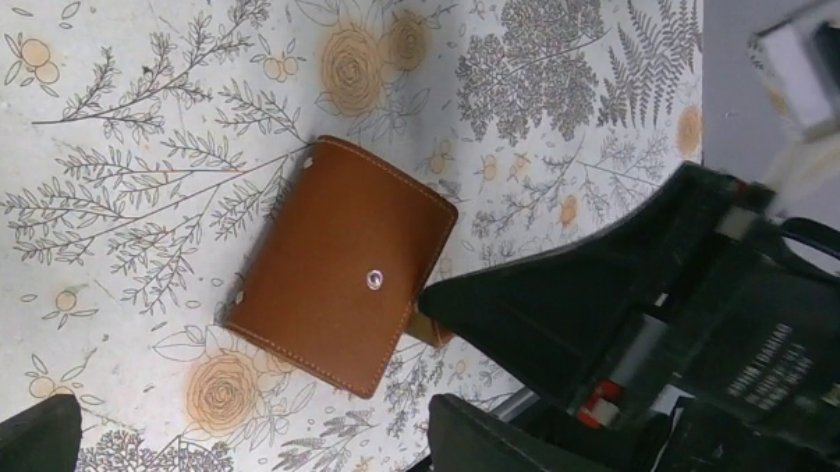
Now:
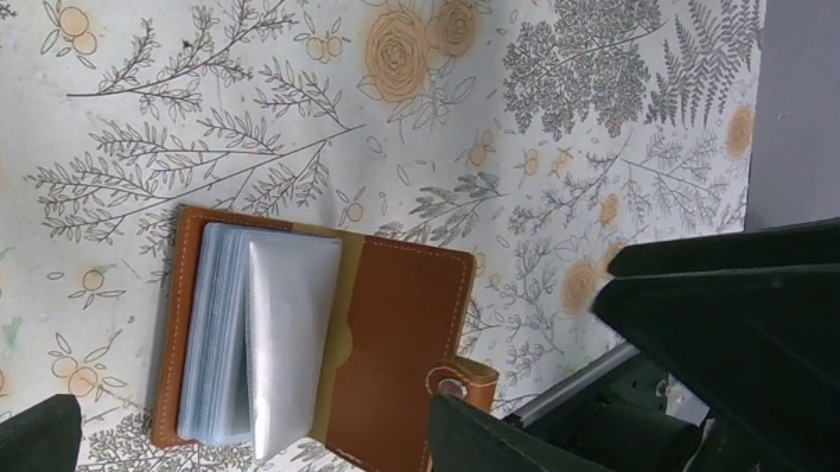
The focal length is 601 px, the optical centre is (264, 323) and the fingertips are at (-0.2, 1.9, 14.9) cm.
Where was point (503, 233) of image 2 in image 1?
[467, 237]
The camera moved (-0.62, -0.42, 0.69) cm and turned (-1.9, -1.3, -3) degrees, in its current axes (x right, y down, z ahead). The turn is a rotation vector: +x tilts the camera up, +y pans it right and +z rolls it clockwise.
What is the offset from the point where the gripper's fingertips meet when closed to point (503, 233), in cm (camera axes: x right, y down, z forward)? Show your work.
In image 1: (467, 237)
Lens distortion: small
With the camera's turn undone = (467, 237) rotated by (1.9, 1.3, 3) degrees = (488, 227)
Disparity in x = 488 − 503 = -15 px
Pixels from centre = 488 − 264 = 224 px
Depth = (focal length × move right − pixels from centre × move ahead) ÷ disparity = (601 × (-0.62) − 224 × 0.69) ÷ (-15) = (-372.62 − 154.56) ÷ (-15) = -527.18 ÷ (-15) = 35.1 cm
Right of the camera = (x − centre x) × depth ÷ focal length = (503 − 264) × 35.1 ÷ 601 = 14.0 cm
Down from the camera = (y − centre y) × depth ÷ focal length = (233 − 323) × 35.1 ÷ 601 = -5.3 cm
From the fingertips = (right, down, depth) − fingertips = (14.0, -5.3, 35.1) − (-0.2, 1.9, 14.9) = (14.2, -7.2, 20.2) cm
Would the fingertips close on that exact spot? no
